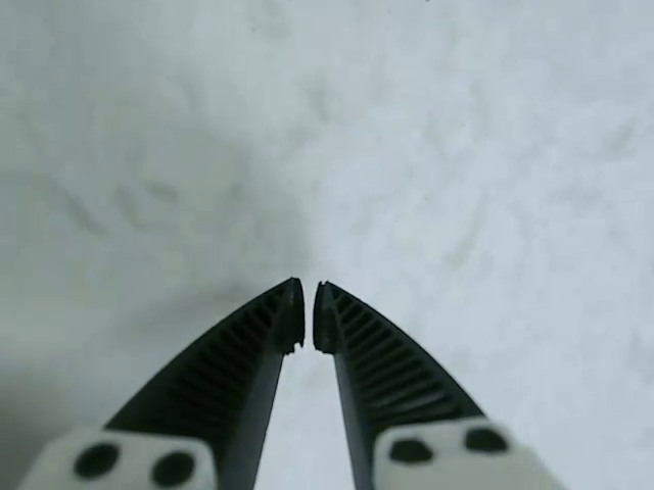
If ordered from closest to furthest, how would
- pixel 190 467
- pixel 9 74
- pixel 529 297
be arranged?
pixel 190 467 < pixel 9 74 < pixel 529 297

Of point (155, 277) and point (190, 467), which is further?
point (155, 277)

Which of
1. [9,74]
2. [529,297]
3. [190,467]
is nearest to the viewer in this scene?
[190,467]

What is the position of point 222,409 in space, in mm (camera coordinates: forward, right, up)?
(89, -22, -32)

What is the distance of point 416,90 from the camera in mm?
165

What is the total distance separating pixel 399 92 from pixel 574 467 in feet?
0.595

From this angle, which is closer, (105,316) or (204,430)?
(204,430)

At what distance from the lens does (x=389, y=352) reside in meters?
0.101

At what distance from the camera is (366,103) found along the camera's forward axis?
0.162m

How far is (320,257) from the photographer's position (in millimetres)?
163

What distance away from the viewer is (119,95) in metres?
0.144

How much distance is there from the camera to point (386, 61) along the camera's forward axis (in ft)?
0.531

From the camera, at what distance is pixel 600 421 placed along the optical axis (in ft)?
0.684

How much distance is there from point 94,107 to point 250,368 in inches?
3.87

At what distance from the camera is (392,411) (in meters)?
0.087

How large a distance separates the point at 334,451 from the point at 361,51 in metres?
0.145

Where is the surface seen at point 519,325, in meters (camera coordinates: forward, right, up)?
(0.190, 0.075, -0.033)

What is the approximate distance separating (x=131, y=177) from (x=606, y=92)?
0.583ft

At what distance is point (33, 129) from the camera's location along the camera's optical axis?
0.138 meters

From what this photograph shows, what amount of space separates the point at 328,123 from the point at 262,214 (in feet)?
0.129

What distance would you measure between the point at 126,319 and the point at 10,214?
0.149ft

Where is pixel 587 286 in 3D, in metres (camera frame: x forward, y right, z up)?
(0.196, 0.105, -0.017)
